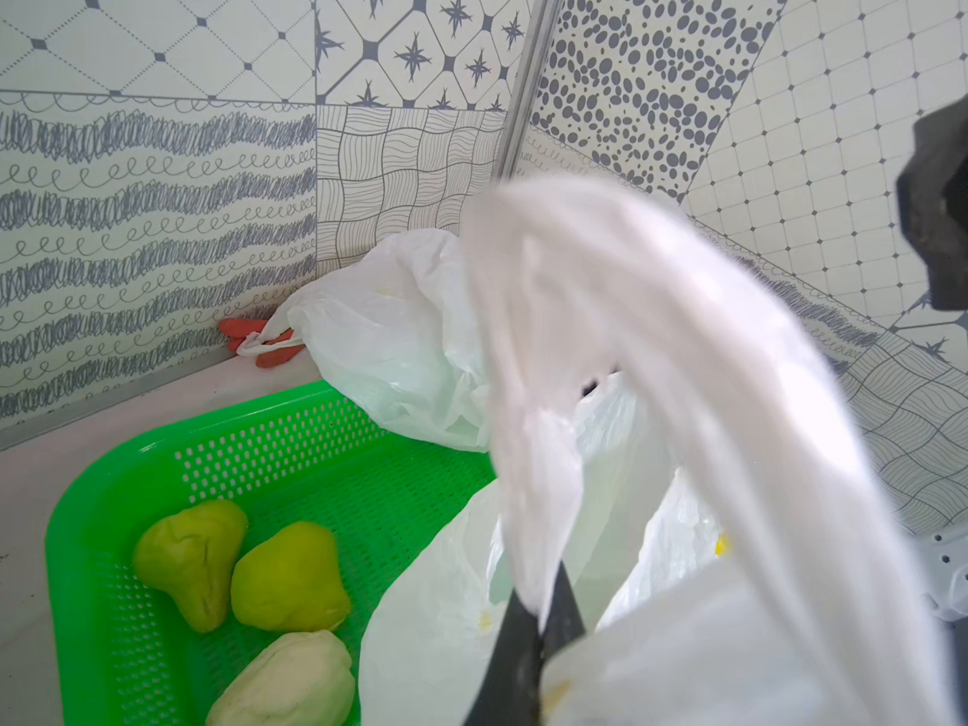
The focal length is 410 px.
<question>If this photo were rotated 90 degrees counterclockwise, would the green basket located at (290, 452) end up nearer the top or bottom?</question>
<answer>bottom</answer>
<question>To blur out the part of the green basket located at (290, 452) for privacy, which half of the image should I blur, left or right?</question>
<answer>left</answer>
